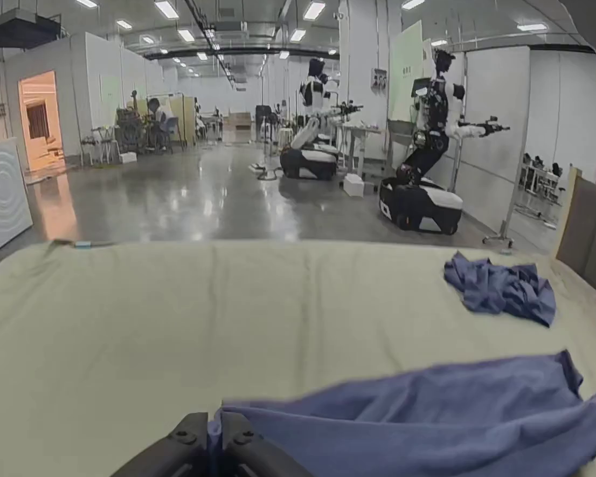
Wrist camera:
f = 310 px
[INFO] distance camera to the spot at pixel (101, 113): 5.432m
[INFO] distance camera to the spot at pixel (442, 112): 2.265m
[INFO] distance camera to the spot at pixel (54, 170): 4.818m
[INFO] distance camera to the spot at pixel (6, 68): 4.060m
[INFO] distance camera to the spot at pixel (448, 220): 2.477m
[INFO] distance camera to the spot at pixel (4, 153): 1.571m
